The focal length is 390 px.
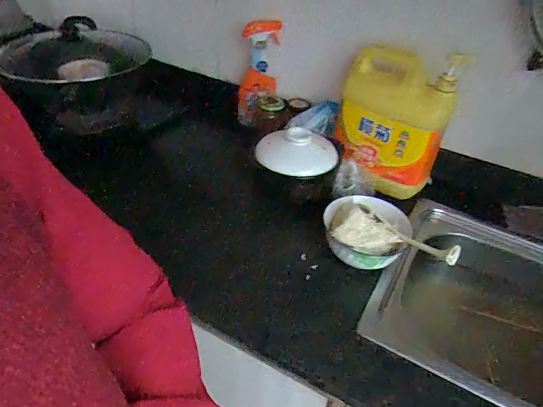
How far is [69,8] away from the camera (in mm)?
1107

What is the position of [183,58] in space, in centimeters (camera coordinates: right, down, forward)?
(-25.0, -40.9, 109.3)

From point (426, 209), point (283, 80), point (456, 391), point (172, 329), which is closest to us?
point (172, 329)

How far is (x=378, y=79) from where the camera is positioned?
2.436ft

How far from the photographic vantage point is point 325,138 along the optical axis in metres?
0.82

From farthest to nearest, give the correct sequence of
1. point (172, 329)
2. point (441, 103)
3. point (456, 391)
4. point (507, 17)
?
1. point (441, 103)
2. point (507, 17)
3. point (456, 391)
4. point (172, 329)

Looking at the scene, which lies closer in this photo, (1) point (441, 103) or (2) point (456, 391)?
(2) point (456, 391)

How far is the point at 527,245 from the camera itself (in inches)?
29.04

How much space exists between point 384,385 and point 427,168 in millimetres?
409

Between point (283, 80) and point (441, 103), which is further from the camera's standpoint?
point (283, 80)

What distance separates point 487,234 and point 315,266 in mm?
363

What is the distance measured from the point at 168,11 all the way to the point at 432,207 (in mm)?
863

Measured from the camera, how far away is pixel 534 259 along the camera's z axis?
2.434ft

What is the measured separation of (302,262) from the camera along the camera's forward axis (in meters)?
0.67

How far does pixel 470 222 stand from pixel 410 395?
389 millimetres

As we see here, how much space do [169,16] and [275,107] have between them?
1.461 feet

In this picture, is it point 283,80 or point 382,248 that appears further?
point 283,80

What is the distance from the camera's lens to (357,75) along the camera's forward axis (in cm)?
79.2

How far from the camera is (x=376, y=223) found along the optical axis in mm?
634

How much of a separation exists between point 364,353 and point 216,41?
0.82 m

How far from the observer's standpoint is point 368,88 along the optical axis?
31.29 inches

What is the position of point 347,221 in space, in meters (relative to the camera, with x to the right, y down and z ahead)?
(0.126, 0.030, 0.639)

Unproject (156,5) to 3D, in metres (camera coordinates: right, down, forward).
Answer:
(-0.323, -0.555, 1.084)
